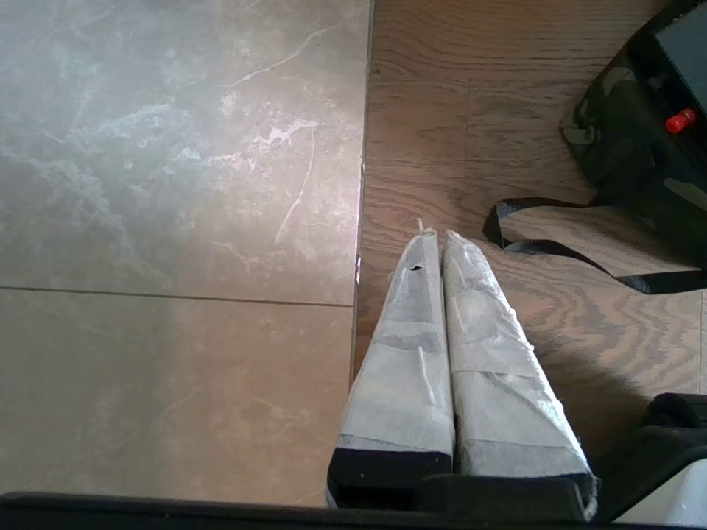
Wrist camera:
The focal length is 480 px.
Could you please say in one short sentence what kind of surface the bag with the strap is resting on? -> The bag is on the wood-look floor.
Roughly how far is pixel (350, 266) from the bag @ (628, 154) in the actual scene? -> 34.5 cm
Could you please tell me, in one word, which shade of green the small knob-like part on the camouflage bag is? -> Red
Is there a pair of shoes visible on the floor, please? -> No, there are no shoes visible on the floor.
